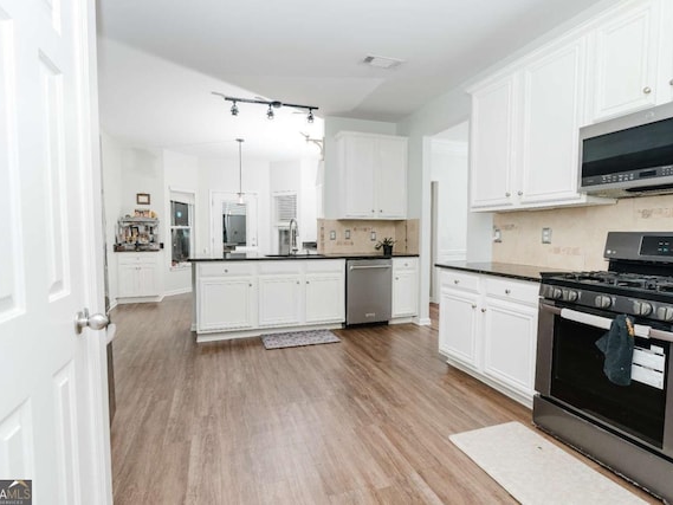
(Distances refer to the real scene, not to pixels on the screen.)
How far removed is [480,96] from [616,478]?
280cm

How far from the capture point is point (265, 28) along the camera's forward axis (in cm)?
274

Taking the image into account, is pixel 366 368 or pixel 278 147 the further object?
pixel 278 147

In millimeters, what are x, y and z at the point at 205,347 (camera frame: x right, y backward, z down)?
(-1406, -3790, 1013)

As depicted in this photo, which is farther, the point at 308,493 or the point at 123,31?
the point at 123,31

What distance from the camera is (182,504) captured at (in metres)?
1.60

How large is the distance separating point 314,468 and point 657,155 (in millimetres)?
2448

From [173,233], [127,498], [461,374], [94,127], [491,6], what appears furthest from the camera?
[173,233]

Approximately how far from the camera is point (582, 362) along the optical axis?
6.51 ft

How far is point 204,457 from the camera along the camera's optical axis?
6.36 feet

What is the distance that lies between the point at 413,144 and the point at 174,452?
14.1ft

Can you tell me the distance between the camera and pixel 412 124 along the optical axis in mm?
4806

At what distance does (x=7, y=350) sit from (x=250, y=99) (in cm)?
408

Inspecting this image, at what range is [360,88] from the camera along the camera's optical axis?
3.88 meters

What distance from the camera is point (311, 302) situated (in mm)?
4307

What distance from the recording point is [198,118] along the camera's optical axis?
4873 millimetres

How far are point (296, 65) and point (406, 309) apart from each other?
10.3ft

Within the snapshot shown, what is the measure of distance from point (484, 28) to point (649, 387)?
8.65 ft

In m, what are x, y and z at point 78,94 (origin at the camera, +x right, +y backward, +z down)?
(-0.76, -1.04, -0.47)

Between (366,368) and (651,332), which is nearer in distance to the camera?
(651,332)

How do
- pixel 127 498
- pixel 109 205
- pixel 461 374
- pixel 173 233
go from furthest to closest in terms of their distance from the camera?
pixel 173 233 > pixel 109 205 > pixel 461 374 > pixel 127 498

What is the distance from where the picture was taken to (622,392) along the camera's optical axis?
1.78 meters

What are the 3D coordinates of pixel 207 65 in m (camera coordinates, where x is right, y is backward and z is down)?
(-1.22, -3.36, -1.77)
